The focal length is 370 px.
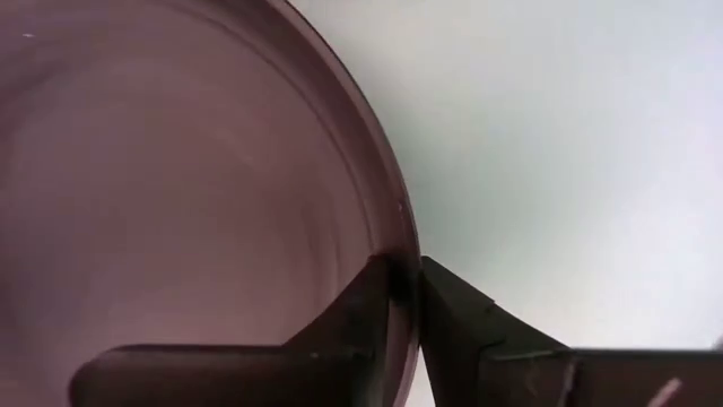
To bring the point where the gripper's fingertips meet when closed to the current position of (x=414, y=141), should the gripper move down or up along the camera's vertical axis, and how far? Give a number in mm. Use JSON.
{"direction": "up", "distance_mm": 40}

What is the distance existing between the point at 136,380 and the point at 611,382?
0.152ft

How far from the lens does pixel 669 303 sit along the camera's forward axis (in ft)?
0.413

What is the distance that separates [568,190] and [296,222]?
0.295 ft

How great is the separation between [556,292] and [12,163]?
19.4cm

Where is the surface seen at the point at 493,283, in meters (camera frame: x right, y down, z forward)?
(0.045, 0.027, 0.129)

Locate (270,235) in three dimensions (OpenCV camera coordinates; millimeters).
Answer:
(-32, 10, 125)

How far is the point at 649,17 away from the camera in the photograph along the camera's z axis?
10.3 cm

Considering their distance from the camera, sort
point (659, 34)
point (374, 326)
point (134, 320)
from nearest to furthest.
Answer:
point (374, 326) → point (659, 34) → point (134, 320)

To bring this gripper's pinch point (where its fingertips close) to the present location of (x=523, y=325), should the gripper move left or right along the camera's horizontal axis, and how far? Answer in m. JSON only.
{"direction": "right", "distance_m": 0.018}

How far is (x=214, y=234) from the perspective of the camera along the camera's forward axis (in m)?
0.126

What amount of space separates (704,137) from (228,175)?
0.150m

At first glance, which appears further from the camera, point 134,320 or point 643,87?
point 134,320

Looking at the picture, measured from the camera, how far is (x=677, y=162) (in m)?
0.113

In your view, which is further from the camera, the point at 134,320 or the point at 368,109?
the point at 134,320

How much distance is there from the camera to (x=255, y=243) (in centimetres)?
12.6

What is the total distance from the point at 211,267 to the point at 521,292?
0.110 meters

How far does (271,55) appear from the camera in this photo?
0.110 meters

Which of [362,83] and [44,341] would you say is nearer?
[362,83]

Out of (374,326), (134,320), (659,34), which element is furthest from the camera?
(134,320)

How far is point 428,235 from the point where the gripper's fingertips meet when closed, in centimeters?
2.2

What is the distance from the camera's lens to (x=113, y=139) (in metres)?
0.122

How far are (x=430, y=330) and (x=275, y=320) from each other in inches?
2.69

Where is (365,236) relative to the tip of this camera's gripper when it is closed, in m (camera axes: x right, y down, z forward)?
(-0.010, -0.009, 0.012)

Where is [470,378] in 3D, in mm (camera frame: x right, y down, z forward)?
(18, 29, 63)

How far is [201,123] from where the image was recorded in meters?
0.119

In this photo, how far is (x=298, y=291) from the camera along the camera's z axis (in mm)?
129
